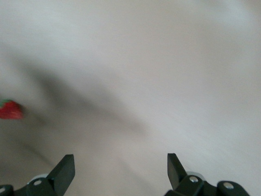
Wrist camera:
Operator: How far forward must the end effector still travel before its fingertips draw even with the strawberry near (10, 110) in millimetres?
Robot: 89 mm.
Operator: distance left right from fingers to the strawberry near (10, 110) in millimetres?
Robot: 180 mm left.
